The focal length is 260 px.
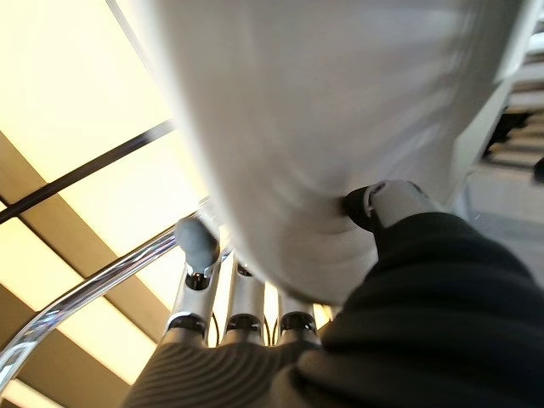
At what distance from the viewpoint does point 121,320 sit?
42.0cm

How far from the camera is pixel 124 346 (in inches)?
17.22

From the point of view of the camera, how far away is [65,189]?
32.7cm

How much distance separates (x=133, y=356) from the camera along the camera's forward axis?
0.450 m

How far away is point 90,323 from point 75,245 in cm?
14.0

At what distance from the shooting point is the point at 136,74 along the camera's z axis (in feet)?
1.026

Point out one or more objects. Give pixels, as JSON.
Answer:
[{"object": "pale plate", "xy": [340, 127]}]

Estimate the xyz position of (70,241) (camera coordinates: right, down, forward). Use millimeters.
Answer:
(-263, 47, 350)

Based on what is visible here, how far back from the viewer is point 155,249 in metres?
0.313

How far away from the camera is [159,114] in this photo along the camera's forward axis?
33.3 centimetres

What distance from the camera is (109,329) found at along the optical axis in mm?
419

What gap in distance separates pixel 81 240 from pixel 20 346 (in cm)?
13.3

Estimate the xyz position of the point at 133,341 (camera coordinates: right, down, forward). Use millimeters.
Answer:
(-224, 227, 440)
